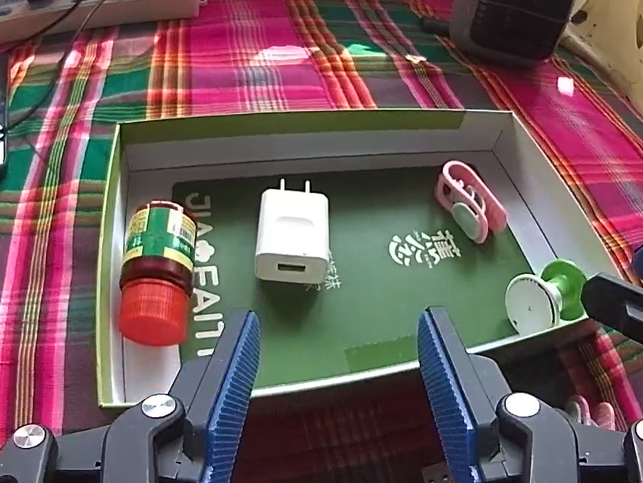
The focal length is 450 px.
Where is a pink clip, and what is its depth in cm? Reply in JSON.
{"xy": [470, 202], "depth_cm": 23.6}
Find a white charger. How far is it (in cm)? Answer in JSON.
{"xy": [291, 234], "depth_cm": 19.8}
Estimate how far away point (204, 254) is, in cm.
20.6
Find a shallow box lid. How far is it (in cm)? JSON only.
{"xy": [308, 138], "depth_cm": 24.8}
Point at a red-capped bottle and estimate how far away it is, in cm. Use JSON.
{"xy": [156, 269], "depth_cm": 16.3}
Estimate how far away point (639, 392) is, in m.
0.19
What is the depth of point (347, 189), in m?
0.25
